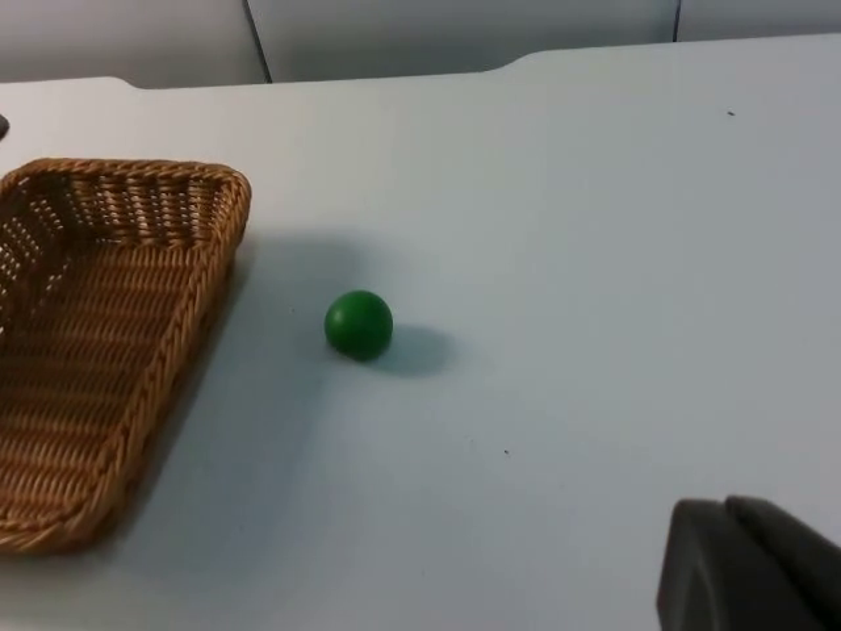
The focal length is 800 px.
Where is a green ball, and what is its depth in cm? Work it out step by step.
Position in the image: (358, 321)
Opposite edges: (358, 291), (358, 359)
Apparent size = 359 - 291 = 68 px
Real size ≈ 4.4 cm
Distance from the camera = focal length · real size / apparent size = 800 · 4.4 / 68 = 51.8 cm
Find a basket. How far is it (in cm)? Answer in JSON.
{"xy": [118, 249], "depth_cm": 61.8}
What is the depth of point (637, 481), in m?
0.443
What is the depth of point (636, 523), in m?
0.427
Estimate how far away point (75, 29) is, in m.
0.829
